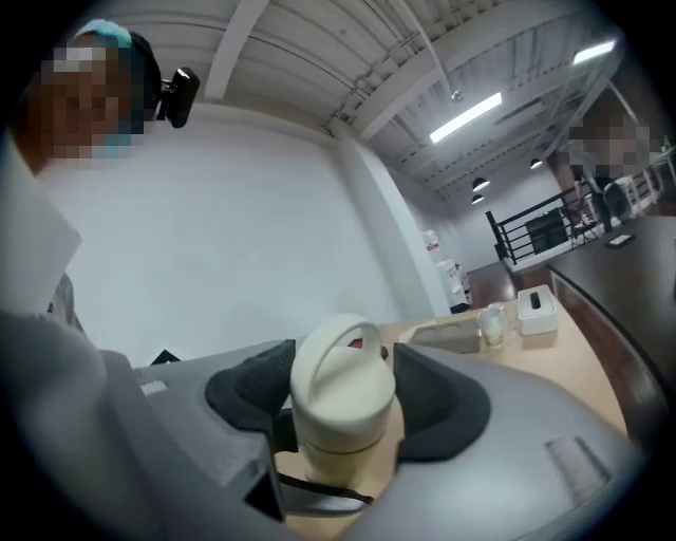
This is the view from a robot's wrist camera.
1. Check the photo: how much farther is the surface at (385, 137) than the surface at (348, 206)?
Roughly 2.4 feet farther from the camera.
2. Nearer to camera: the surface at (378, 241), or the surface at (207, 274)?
The surface at (207, 274) is nearer the lens.
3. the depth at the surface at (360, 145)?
Somewhere near 5.0 feet.
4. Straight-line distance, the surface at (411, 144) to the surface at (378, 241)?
I get 7.9 feet.
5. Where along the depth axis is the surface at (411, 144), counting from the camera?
It's roughly 7.8 feet from the lens.
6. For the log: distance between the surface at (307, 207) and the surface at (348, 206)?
That's roughly 1.4 feet.
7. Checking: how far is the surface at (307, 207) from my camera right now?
Around 3.4 feet.
